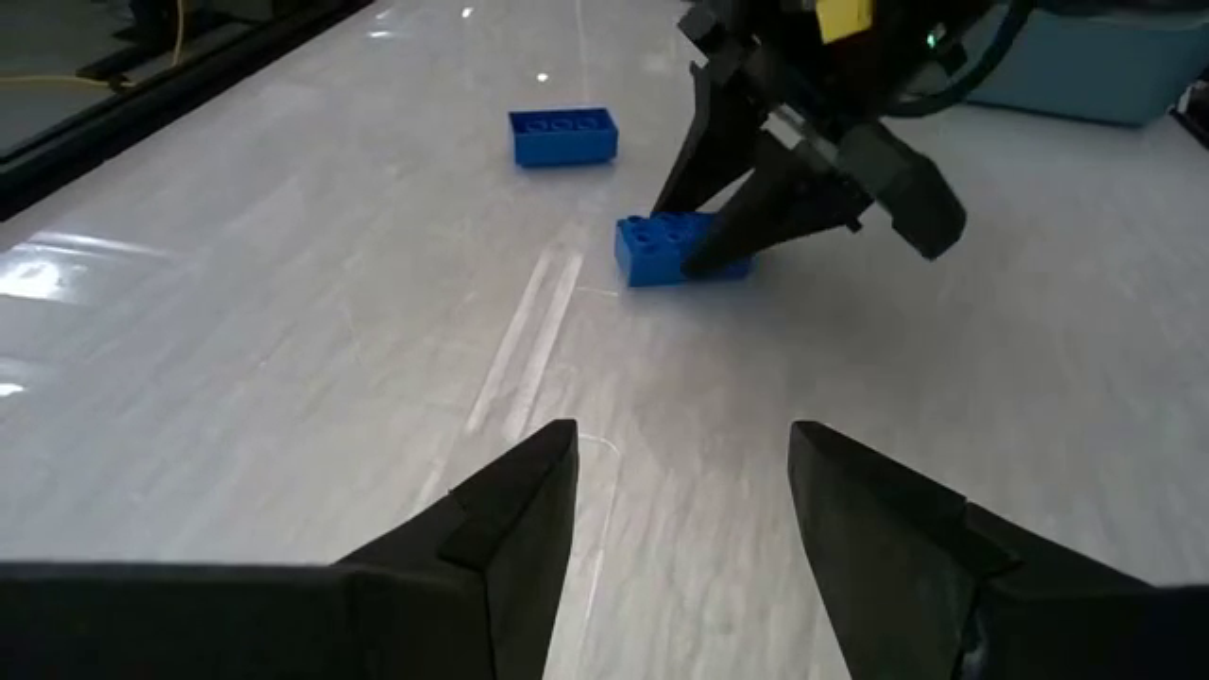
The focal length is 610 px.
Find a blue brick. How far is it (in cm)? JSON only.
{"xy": [563, 135], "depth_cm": 37.0}
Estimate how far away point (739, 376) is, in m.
0.270
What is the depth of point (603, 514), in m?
0.219
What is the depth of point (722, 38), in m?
0.294
